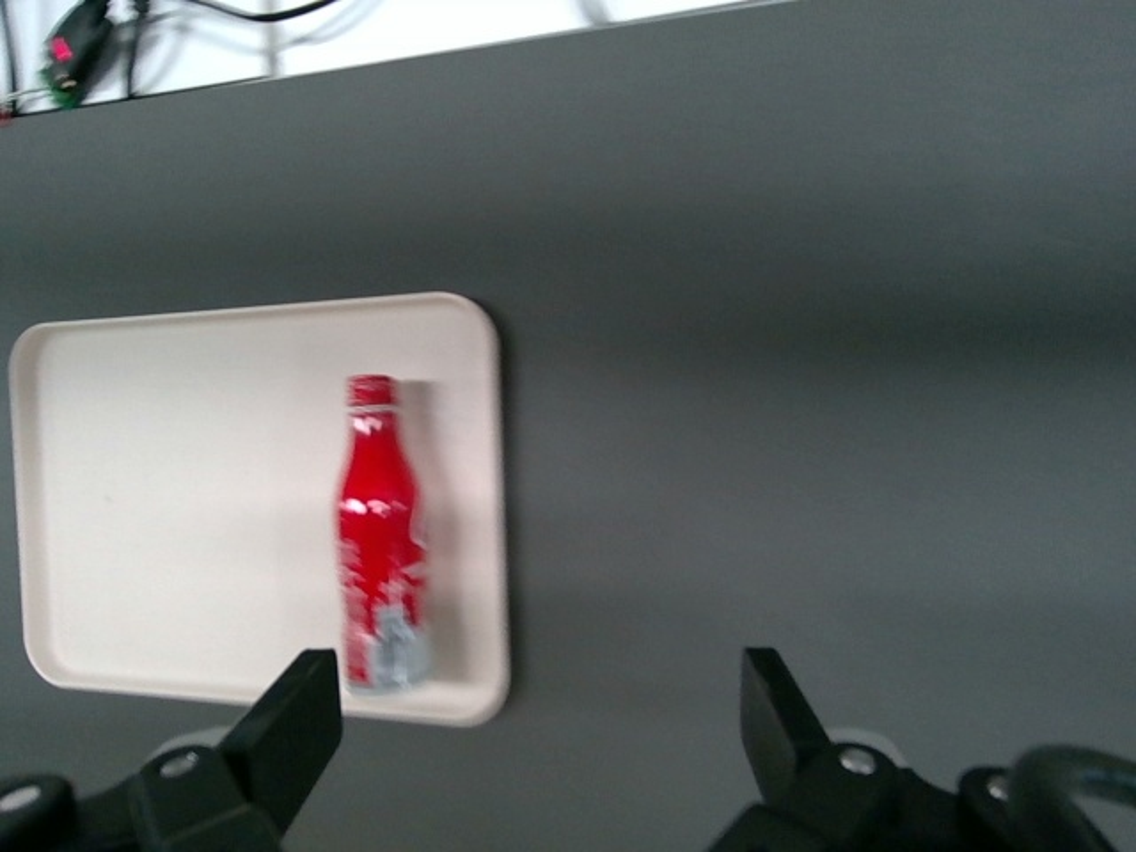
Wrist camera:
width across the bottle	5.0 centimetres
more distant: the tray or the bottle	the tray
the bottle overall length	19.2 centimetres
